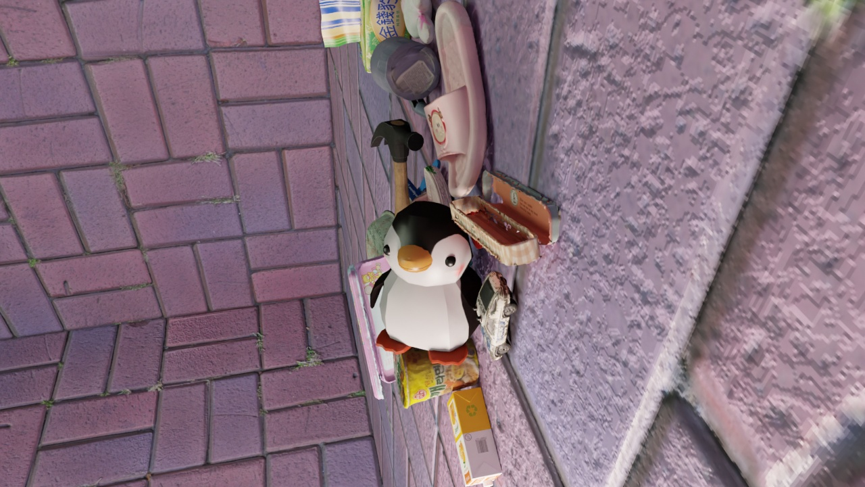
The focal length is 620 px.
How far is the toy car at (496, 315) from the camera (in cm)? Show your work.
Endpoints: (488, 274), (508, 351)
Real size ≈ 8.8 cm
Size in pixels = √((508 - 488)² + (351 - 274)²) = 80 px
Depth = focal length · real size / size in pixels = 620 · 8.8 / 80 = 68.2 cm
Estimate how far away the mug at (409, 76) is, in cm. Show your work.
Endpoints: (372, 54), (438, 84)
Real size ≈ 10.6 cm
Size in pixels = √((438 - 372)² + (84 - 54)²) = 72 px
Depth = focal length · real size / size in pixels = 620 · 10.6 / 72 = 91.3 cm
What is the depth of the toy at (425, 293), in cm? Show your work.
Endpoints: (433, 202), (433, 364)
Real size ≈ 19.9 cm
Size in pixels = 364 - 202 = 162 px
Depth = focal length · real size / size in pixels = 620 · 19.9 / 162 = 76.2 cm
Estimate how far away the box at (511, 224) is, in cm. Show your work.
Endpoints: (483, 171), (553, 243)
Real size ≈ 9.8 cm
Size in pixels = √((553 - 483)² + (243 - 171)²) = 100 px
Depth = focal length · real size / size in pixels = 620 · 9.8 / 100 = 60.8 cm
